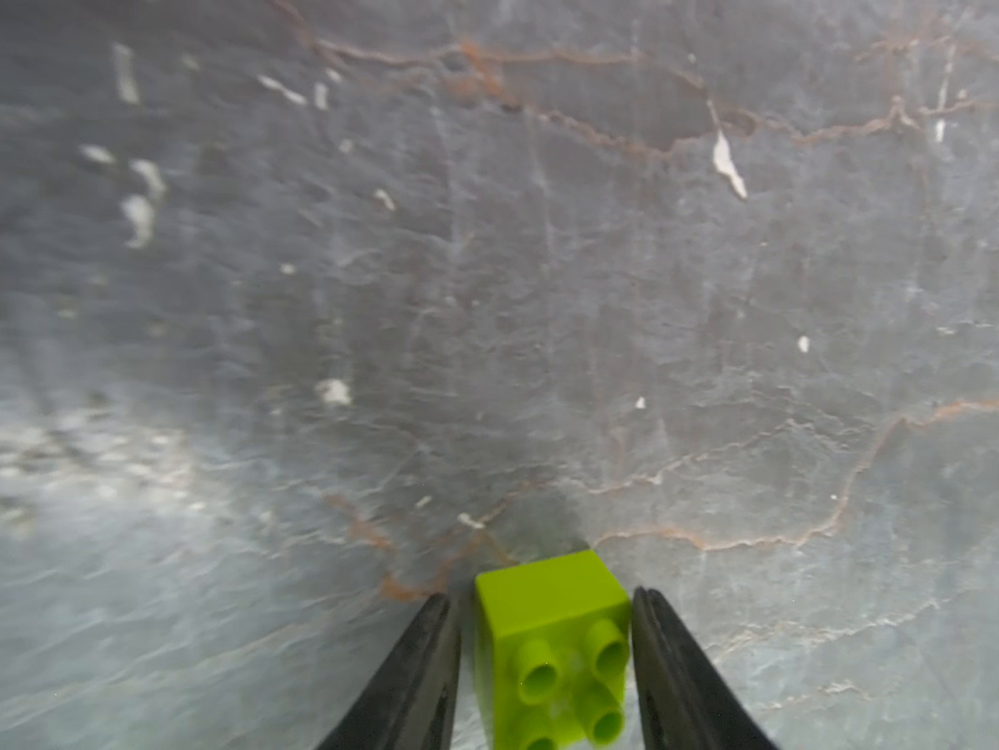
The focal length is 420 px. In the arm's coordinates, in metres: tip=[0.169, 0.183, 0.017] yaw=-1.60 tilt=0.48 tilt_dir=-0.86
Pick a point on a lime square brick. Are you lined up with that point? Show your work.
Lime square brick: at (551, 607)
Spot straight below the gripper: (548, 612)
Gap right in the image ≈ -0.001 m
Gap up in the image ≈ 0.006 m
Image right, in the arm's axes = (cos(yaw), sin(yaw)) = (cos(-1.60), sin(-1.60)) = (-0.029, -1.000)
Image up, in the arm's axes = (-sin(yaw), cos(yaw)) = (1.000, -0.029)
Move = gap right * image right + gap up * image up = -0.001 * (-0.029, -1.000) + 0.006 * (1.000, -0.029) = (0.006, 0.001) m
Target = tip + move = (0.169, 0.183) + (0.006, 0.001) = (0.175, 0.184) m
Distance to move = sqrt(0.006^2 + 0.001^2) = 0.006 m
Lined up (within 0.02 m)? 0.006 < 0.02, so yes
